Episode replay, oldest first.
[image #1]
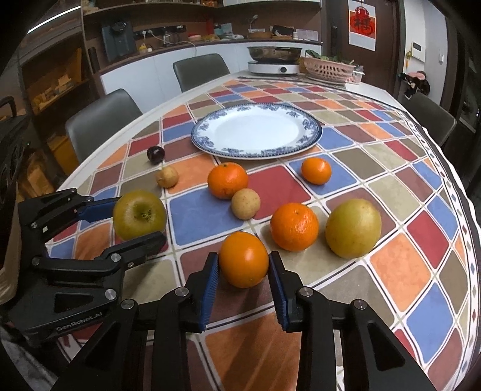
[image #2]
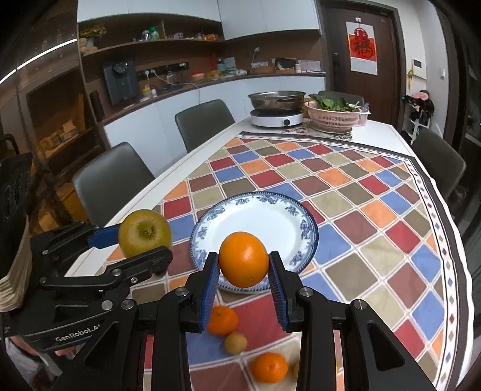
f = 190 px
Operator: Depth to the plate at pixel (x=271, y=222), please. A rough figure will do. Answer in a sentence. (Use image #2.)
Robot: The camera is separated from the plate at pixel (x=271, y=222) by 33 centimetres.
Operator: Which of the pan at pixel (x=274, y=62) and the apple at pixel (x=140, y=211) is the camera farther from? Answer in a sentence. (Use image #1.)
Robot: Comparing the apple at pixel (x=140, y=211) and the pan at pixel (x=274, y=62), the more distant object is the pan.
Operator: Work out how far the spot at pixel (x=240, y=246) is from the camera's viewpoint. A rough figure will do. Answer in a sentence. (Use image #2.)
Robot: The distance from the camera to the spot at pixel (x=240, y=246) is 11 centimetres.
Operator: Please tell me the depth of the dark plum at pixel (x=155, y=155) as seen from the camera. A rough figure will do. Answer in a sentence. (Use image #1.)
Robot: The dark plum at pixel (x=155, y=155) lies at roughly 25 centimetres from the camera.
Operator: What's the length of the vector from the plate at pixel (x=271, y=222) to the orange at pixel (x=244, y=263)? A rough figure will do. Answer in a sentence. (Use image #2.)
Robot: The estimated distance from the orange at pixel (x=244, y=263) to the plate at pixel (x=271, y=222) is 24 centimetres.
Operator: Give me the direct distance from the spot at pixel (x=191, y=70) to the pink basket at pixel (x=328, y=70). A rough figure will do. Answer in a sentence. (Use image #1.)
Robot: As the crow flies, the spot at pixel (x=191, y=70) to the pink basket at pixel (x=328, y=70) is 66 centimetres.
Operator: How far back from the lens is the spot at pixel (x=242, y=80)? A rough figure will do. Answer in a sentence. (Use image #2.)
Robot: The spot at pixel (x=242, y=80) lies at roughly 168 centimetres from the camera.
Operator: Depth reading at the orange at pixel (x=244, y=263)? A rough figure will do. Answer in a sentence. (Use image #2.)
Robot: The estimated depth of the orange at pixel (x=244, y=263) from the camera is 10 centimetres.
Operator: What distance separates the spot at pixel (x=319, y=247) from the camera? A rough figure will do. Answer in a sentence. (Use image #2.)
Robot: From the lens, the spot at pixel (x=319, y=247) is about 28 centimetres away.
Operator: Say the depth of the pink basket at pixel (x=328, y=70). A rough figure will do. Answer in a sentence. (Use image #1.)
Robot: Measured from the camera, the pink basket at pixel (x=328, y=70) is 52 centimetres away.
